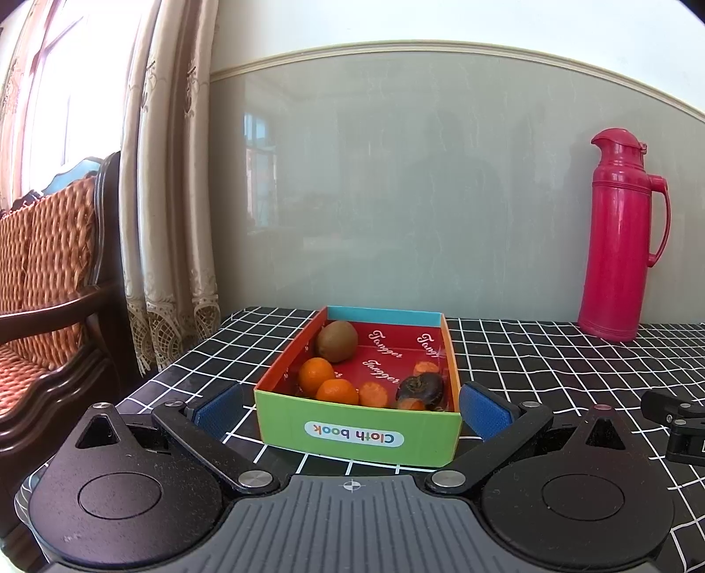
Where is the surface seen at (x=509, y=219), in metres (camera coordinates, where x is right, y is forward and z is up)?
(0.300, 0.563, 0.162)

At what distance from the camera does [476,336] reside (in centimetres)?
51.2

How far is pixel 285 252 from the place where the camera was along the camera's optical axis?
2.222ft

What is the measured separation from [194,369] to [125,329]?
404mm

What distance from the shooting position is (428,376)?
0.325m

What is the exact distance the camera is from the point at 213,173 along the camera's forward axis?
0.663 m

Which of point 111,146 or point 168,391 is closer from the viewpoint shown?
point 168,391

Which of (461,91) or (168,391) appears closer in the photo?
(168,391)

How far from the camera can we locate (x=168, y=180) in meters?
0.561

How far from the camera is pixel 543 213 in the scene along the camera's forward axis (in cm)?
54.3

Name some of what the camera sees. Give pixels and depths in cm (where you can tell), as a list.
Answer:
- black checked cloth (529,366): 40.3 cm
- box (359,437): 24.2 cm
- curtain (168,199): 57.1 cm
- kiwi (337,340): 41.2 cm
- chair (49,273)
- dark fruit (420,388): 31.3 cm

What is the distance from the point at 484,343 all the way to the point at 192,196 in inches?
24.13

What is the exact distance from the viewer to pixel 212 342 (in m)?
0.480

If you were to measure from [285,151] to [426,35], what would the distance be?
391mm

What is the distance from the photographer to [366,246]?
25.12 inches

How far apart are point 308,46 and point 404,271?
0.533 m

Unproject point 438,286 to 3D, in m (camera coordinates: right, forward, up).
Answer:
(0.168, 0.627, 0.035)
